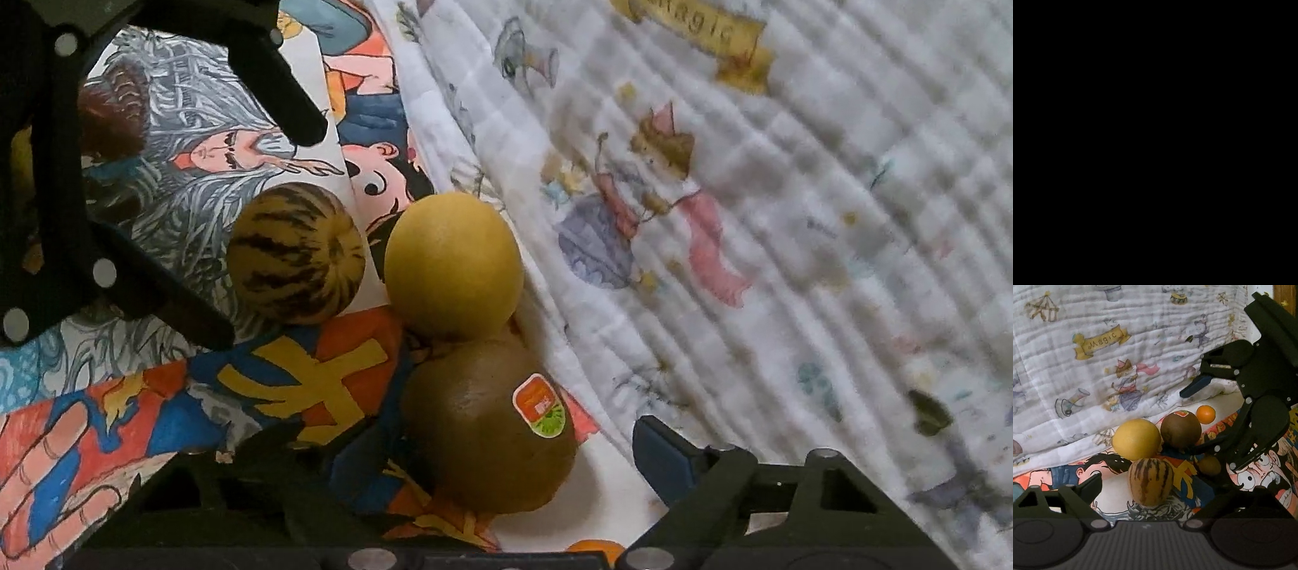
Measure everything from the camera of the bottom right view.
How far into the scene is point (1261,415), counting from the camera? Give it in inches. 5 in
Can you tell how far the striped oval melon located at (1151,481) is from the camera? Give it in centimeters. 14 cm
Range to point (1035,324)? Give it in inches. 4 in
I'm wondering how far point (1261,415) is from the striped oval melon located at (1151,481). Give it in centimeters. 12 cm
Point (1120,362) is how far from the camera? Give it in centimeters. 19 cm
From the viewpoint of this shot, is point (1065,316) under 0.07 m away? no
